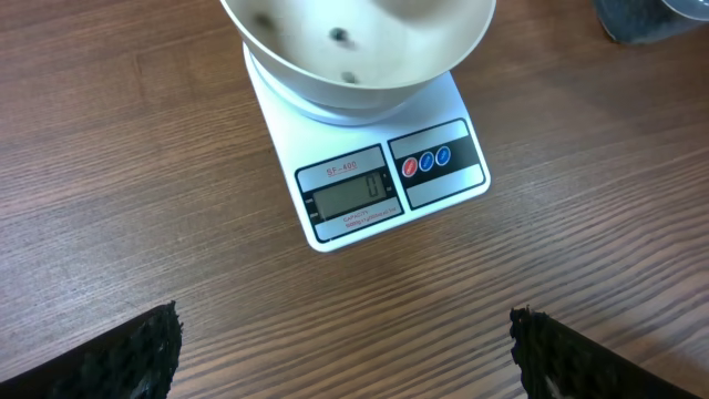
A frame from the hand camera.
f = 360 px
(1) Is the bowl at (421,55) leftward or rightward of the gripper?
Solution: Right, I think.
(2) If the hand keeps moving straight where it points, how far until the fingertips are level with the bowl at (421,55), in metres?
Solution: It's 0.213 m.
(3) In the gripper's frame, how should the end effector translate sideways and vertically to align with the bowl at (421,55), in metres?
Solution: Shift 0.049 m to the right and 0.052 m up.
